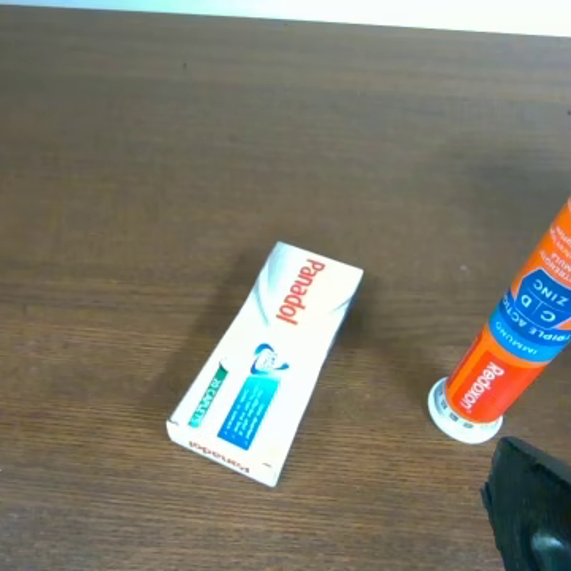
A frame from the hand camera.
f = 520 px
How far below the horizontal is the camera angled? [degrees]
48 degrees.

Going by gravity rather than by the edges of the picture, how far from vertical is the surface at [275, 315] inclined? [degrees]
90 degrees.

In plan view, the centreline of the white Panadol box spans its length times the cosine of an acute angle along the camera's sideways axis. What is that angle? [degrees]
68 degrees.

